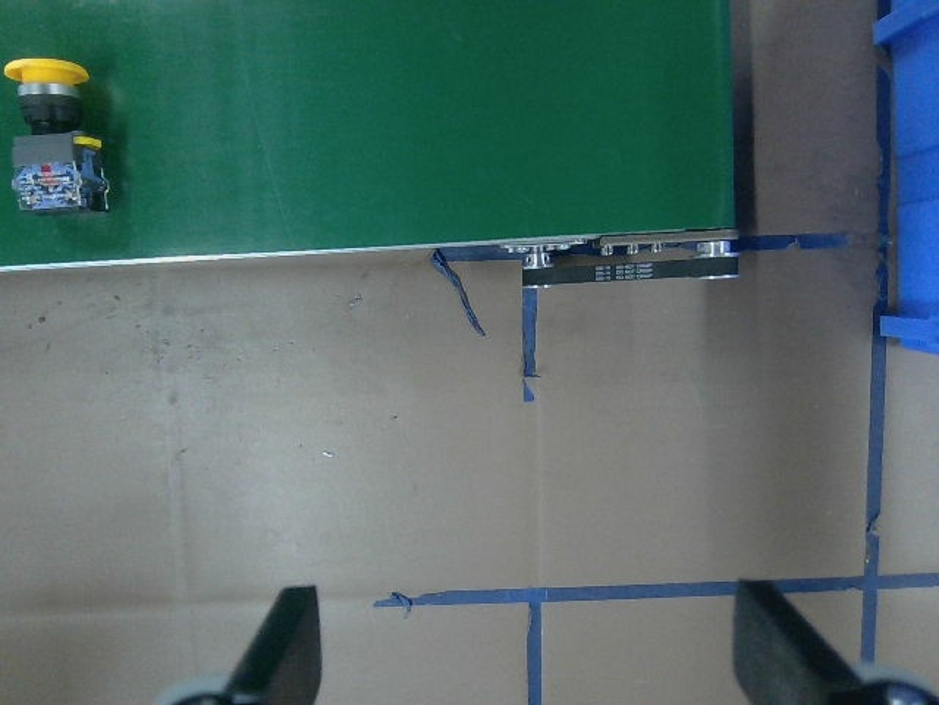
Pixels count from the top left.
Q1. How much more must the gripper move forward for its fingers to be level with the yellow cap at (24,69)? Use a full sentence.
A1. Moving straight along its axis, the tool tip reaches the level of the yellow cap at (24,69) after 0.224 m.

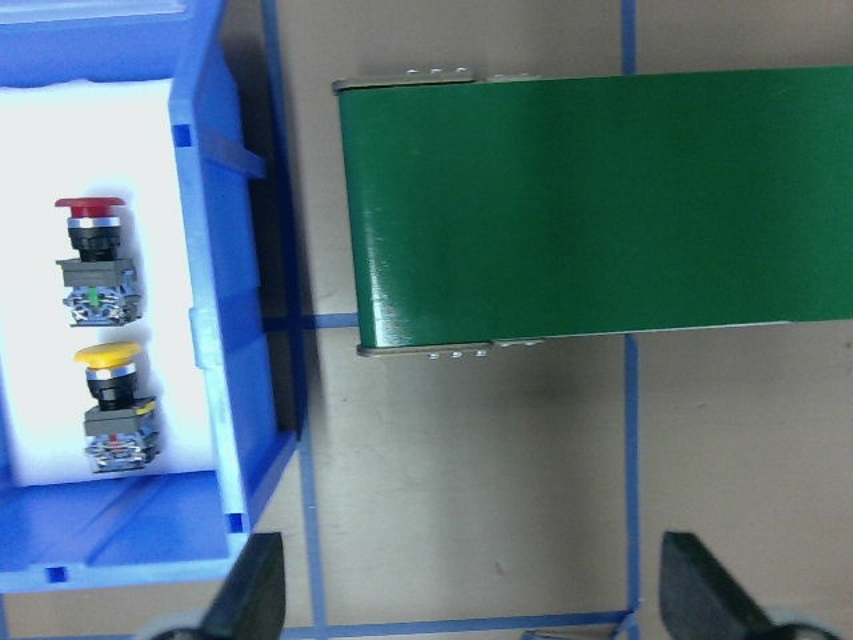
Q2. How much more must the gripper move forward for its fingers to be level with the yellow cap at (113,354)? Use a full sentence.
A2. Moving straight along its axis, the tool tip reaches the level of the yellow cap at (113,354) after 0.221 m.

